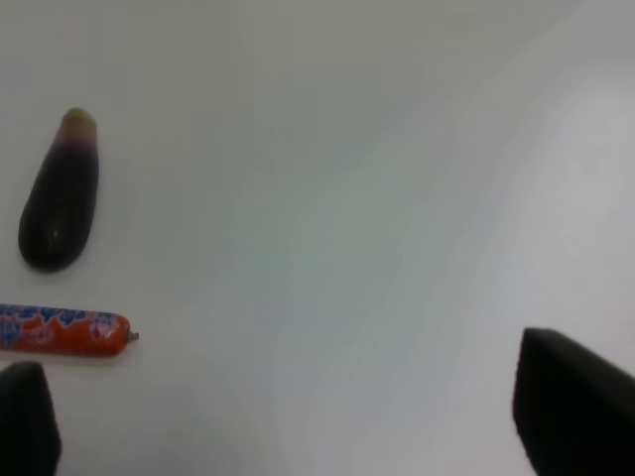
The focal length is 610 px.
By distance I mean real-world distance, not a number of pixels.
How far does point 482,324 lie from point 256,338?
0.150 m

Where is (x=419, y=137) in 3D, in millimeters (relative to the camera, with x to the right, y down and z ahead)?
(79, -94, 504)

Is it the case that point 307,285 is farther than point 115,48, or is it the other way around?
point 115,48

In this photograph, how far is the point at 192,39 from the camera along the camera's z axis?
57.9cm

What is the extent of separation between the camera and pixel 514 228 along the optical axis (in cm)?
45.0

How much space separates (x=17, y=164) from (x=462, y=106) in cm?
36.9

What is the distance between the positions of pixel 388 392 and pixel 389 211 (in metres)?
0.143

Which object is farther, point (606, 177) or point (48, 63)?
point (48, 63)

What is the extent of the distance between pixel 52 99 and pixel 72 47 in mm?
71

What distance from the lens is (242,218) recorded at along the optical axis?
0.457 meters

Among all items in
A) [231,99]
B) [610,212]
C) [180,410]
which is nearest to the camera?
[180,410]

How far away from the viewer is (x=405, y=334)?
0.402 metres

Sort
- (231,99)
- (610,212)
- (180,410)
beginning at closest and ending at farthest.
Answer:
(180,410) → (610,212) → (231,99)

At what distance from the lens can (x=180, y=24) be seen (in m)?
0.592

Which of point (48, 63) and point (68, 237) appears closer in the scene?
point (68, 237)

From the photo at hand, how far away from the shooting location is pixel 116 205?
0.466 meters

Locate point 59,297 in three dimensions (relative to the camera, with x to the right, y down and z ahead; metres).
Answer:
(-0.181, 0.032, 0.421)

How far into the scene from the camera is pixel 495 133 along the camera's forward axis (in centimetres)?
50.5

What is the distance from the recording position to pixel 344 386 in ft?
1.252

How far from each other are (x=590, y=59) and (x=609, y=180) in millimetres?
147

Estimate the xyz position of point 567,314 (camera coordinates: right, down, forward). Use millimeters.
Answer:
(162, 43, 409)

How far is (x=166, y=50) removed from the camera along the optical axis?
1.871 feet

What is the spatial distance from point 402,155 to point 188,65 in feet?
0.714
